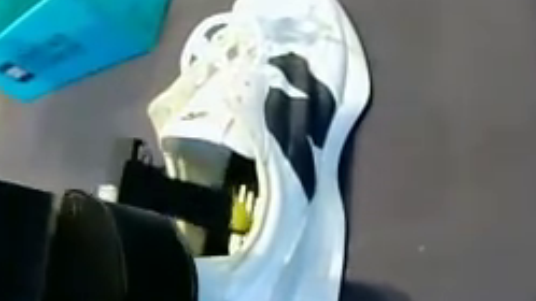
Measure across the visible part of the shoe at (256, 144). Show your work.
Physical span ≈ 12.5 cm
Endpoints: (160, 144), (345, 144)
Apparent span = 345 − 160 = 185 px
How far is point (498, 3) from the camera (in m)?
0.28
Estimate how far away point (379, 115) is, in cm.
31.1
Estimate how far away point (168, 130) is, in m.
0.27
